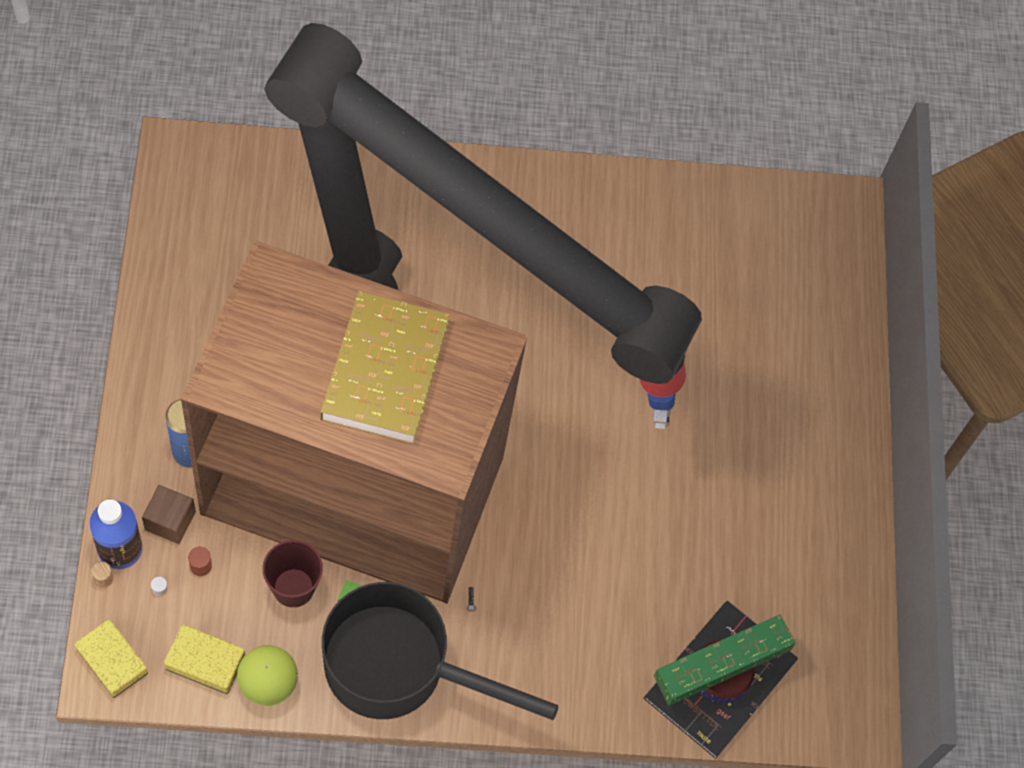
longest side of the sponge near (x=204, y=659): 0.10 m
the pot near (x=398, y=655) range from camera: 2.86 m
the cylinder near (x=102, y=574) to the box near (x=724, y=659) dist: 0.87 m
